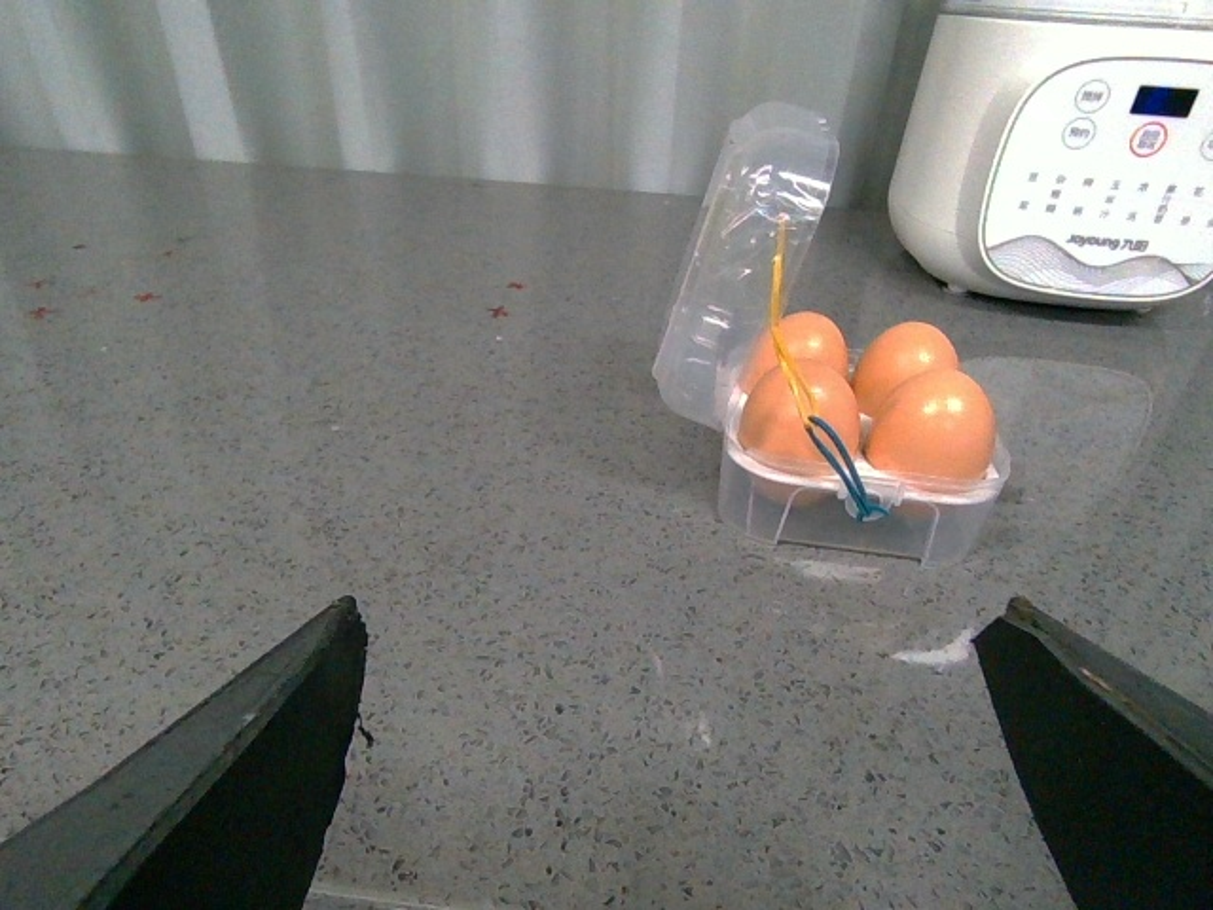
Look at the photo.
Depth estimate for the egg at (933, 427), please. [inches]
9.9 in.
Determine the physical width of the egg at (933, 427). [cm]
4.0 cm.
